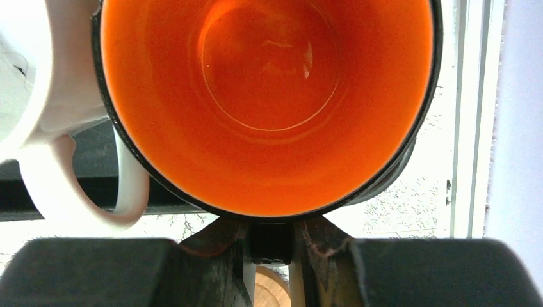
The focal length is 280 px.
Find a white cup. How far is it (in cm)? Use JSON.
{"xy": [51, 105], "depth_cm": 7.1}
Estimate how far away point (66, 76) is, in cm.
7.2
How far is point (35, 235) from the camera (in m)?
0.179
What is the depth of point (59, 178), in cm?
8.6
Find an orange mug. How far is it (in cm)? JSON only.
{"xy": [268, 94], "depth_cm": 14.0}
